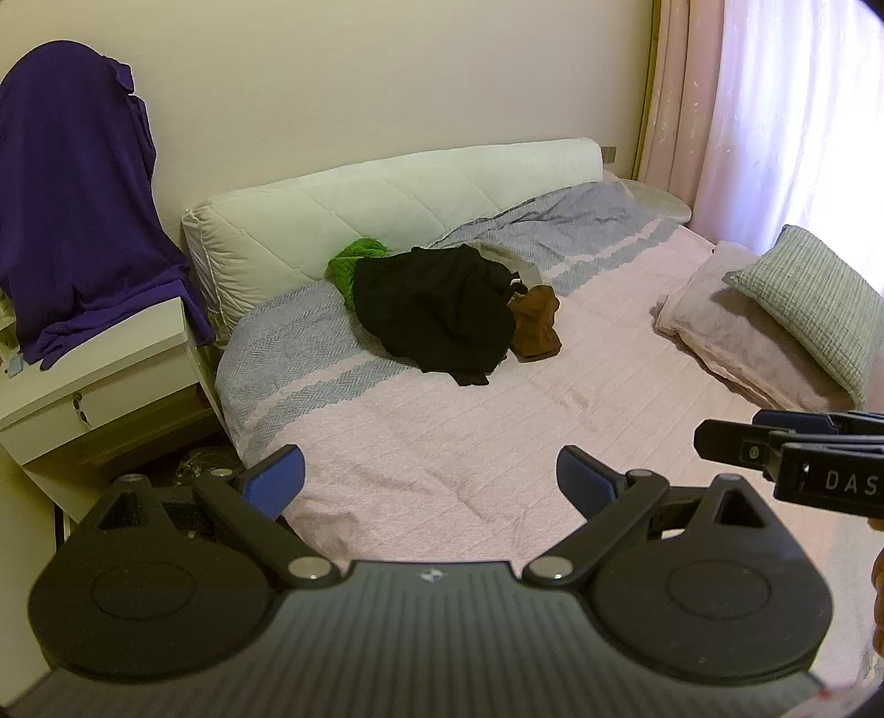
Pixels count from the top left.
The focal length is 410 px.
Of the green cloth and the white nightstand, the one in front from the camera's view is the white nightstand.
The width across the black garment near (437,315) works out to 37 cm.
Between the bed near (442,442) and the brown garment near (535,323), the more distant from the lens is the brown garment.
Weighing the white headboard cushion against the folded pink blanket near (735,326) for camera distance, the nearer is the folded pink blanket.
